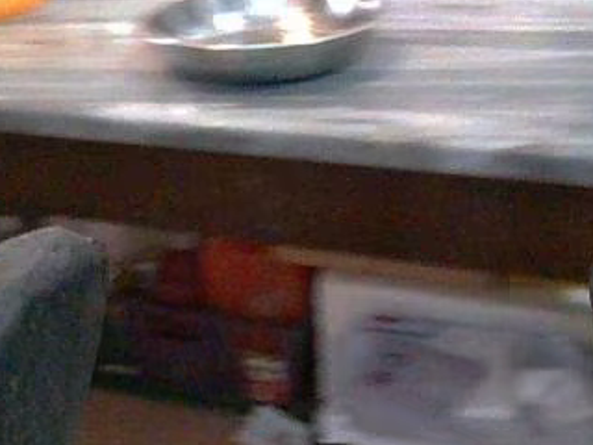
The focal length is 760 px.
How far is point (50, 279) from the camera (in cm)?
8.0
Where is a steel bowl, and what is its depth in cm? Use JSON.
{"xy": [256, 26], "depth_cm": 51.5}
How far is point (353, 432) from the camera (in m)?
0.811
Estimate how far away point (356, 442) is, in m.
0.800
